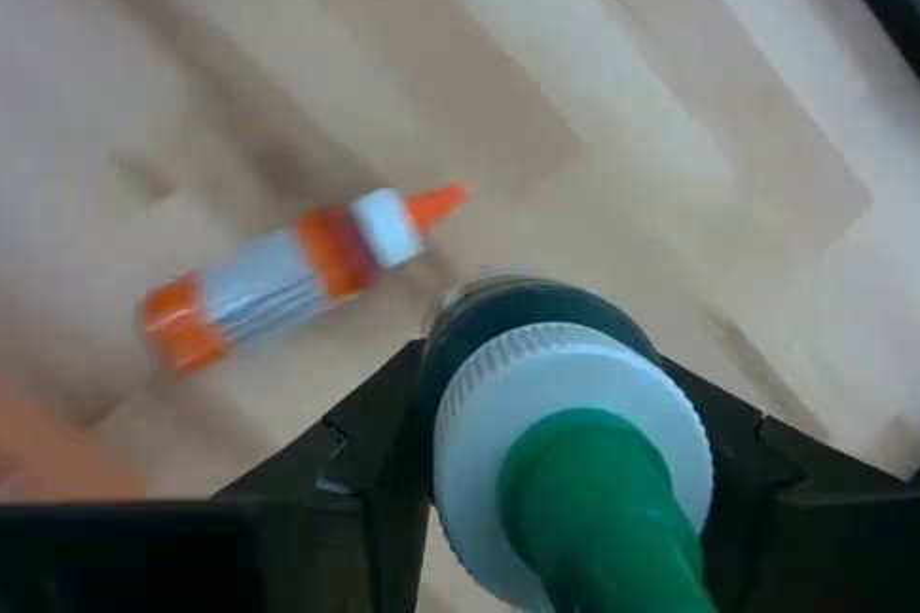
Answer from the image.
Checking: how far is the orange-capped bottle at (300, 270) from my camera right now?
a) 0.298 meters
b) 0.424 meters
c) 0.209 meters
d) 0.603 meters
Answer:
c)
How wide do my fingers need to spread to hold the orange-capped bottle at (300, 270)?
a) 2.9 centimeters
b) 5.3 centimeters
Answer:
a)
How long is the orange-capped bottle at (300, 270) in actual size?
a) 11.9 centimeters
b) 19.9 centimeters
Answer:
a)
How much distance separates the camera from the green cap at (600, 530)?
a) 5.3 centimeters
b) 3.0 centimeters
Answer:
a)
